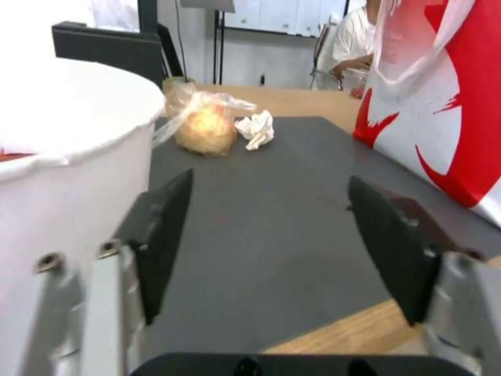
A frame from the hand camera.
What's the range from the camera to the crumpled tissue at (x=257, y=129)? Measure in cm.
40.7
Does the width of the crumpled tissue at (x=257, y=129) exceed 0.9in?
Yes.
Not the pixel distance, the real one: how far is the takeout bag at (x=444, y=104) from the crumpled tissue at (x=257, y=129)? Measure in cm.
25.7
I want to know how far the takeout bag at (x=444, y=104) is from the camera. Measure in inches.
13.1
